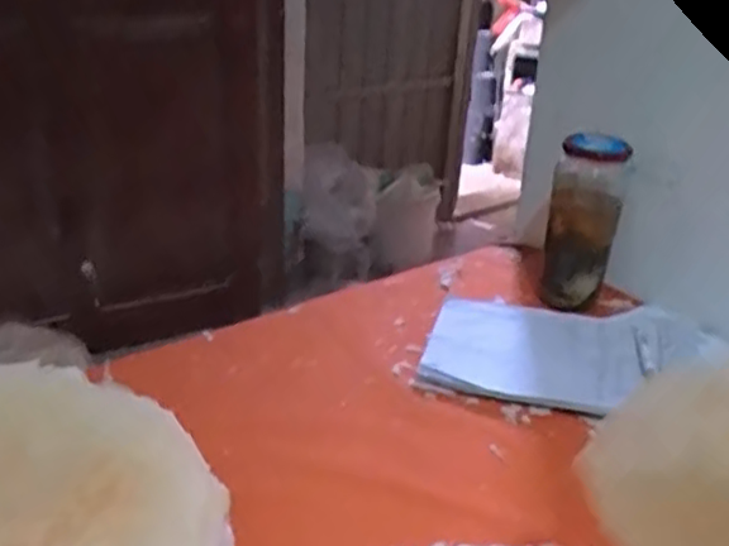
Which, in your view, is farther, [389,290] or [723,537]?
[389,290]

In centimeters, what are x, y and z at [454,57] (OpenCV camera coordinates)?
(27.2, -65.0, 229.5)

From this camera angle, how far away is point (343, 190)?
201.0 cm

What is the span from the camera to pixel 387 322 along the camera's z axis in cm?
86.8

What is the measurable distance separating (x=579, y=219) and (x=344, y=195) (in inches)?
46.37

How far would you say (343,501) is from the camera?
2.096 feet

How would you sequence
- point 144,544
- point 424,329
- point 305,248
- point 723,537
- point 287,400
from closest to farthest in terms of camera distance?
point 723,537 → point 144,544 → point 287,400 → point 424,329 → point 305,248

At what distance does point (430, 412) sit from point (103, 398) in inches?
11.86

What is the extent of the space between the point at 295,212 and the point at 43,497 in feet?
4.59

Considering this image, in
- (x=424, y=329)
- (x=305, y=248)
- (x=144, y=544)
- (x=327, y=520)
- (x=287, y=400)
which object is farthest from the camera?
(x=305, y=248)

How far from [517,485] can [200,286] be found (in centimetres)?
138.1

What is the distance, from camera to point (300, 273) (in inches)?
80.07

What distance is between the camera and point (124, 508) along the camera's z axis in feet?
1.79

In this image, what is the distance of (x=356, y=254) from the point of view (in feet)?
6.93

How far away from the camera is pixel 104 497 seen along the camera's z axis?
1.833 ft

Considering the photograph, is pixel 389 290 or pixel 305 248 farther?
pixel 305 248

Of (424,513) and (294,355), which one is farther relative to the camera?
(294,355)

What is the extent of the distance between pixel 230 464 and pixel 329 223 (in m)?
1.39

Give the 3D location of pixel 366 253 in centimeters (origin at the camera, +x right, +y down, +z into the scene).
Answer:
(0.5, -5.5, 212.8)

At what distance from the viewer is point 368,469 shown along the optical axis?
0.67m

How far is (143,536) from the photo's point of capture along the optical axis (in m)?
0.52

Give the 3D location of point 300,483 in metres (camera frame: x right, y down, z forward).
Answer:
(-0.054, 0.178, 0.645)

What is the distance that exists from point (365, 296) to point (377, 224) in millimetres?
1210
